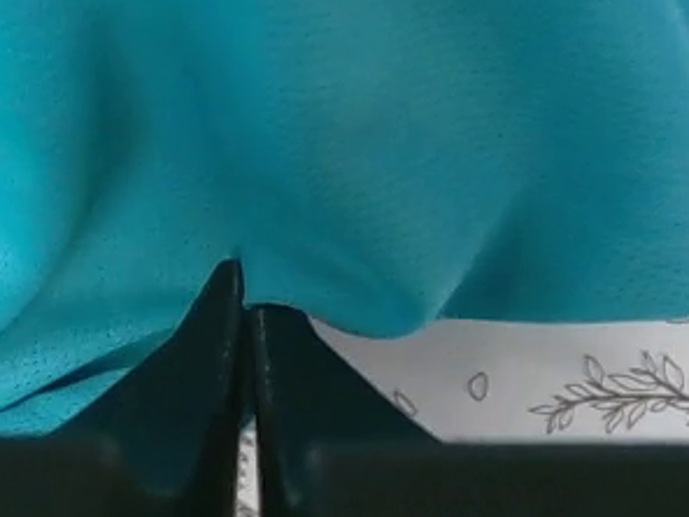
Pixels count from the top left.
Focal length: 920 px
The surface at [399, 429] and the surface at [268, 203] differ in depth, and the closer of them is the surface at [399, 429].
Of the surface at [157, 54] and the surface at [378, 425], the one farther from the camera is the surface at [157, 54].
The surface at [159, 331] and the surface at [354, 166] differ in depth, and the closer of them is the surface at [354, 166].
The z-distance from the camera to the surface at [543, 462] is 0.035 m.
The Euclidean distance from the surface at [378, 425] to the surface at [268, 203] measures 0.056 m.
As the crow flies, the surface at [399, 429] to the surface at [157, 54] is 0.067 m.
